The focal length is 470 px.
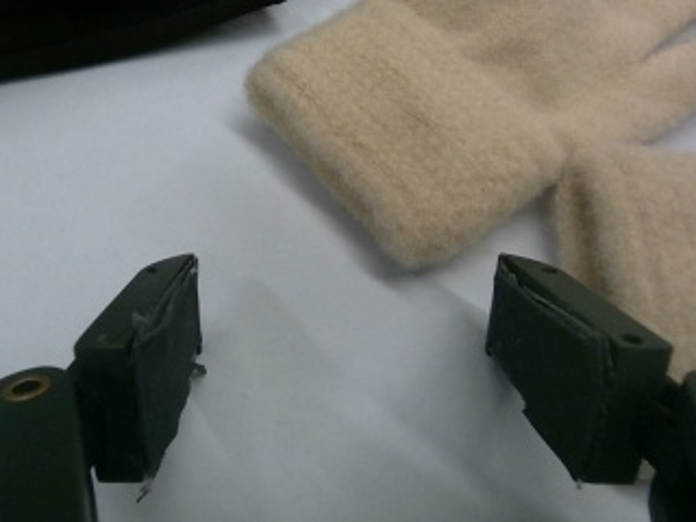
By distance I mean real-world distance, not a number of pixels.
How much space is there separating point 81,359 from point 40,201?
0.273ft

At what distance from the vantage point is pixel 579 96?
0.449ft

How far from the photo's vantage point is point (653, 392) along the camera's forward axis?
0.065m

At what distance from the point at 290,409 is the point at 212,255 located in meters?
0.043

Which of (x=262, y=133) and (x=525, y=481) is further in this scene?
(x=262, y=133)

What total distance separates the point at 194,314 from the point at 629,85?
137mm

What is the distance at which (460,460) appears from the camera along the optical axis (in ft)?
0.327

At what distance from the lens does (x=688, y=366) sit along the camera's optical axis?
0.091 m

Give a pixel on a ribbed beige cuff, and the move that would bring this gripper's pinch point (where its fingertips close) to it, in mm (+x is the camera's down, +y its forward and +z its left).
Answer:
(412,120), offset (-43, 5, -17)

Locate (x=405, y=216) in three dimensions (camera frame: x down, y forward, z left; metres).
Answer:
(-0.010, 0.109, -0.013)

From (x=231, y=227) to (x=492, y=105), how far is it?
7.3 cm

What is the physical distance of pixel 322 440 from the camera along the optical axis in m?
0.098

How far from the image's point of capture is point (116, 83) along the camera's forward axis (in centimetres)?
14.3

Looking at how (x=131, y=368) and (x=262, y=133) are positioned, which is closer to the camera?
(x=131, y=368)

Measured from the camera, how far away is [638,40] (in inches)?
5.93

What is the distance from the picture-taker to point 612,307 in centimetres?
7.5

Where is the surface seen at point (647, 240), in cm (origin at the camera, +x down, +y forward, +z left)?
(-0.4, 10.3, -6.2)

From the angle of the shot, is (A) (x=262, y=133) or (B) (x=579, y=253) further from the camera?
(A) (x=262, y=133)
